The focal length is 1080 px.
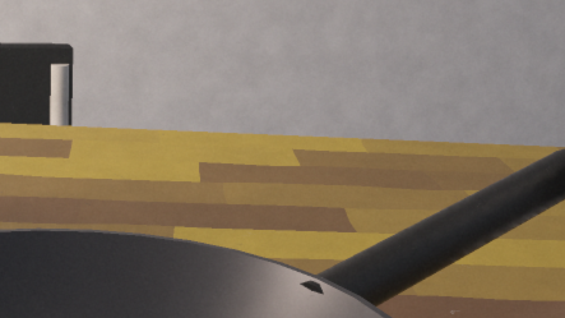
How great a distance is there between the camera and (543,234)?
0.63 metres

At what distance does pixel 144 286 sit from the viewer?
430 mm

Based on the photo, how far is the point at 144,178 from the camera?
0.68 metres

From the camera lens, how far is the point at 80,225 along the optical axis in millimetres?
584
